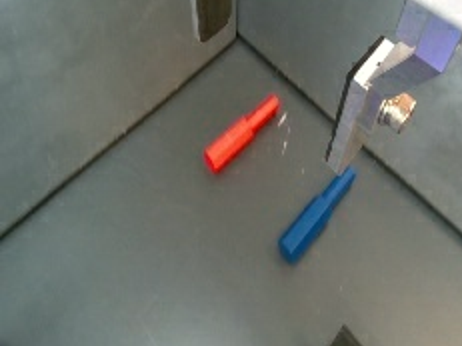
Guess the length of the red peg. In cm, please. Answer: 10.2 centimeters
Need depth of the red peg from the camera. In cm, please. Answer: 34.8 centimeters
